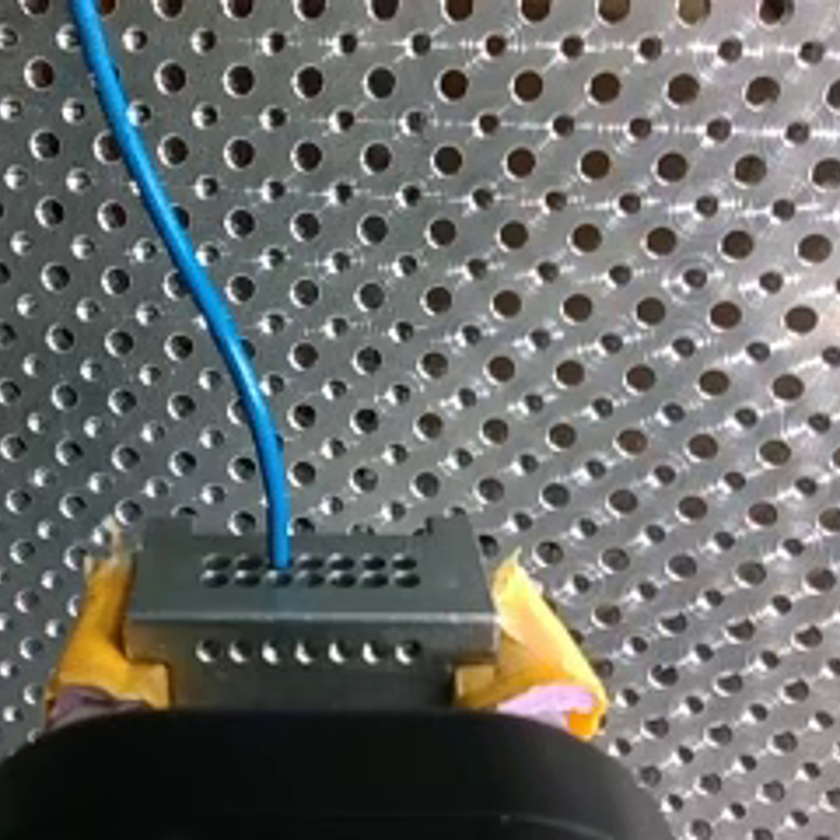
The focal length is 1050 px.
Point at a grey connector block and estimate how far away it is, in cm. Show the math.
Location: (344, 631)
Endpoints: (127, 614), (495, 614)
Apparent size = 495 - 127 = 368 px
True size ≈ 4.4 cm
Distance from the camera = focal length × true size / apparent size = 1050 × 4.4 / 368 = 12.6 cm
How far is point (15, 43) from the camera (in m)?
0.309
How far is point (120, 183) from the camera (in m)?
0.318
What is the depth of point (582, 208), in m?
0.295
